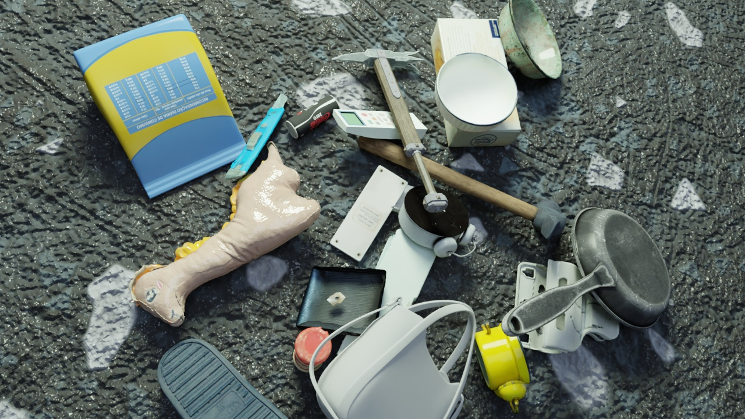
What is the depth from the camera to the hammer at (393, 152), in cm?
77.8
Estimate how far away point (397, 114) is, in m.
0.746
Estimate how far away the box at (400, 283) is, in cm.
72.0
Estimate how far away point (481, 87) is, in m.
0.739
